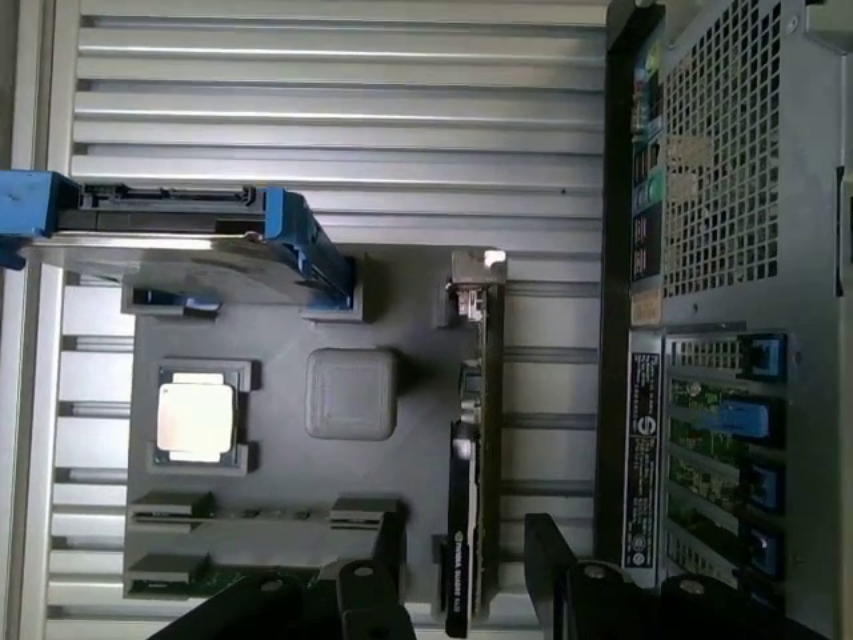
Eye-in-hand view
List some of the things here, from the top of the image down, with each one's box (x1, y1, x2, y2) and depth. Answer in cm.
- gray plastic tray: [125, 247, 476, 601], 30.5 cm
- green RAM module: [129, 565, 317, 599], 29.1 cm

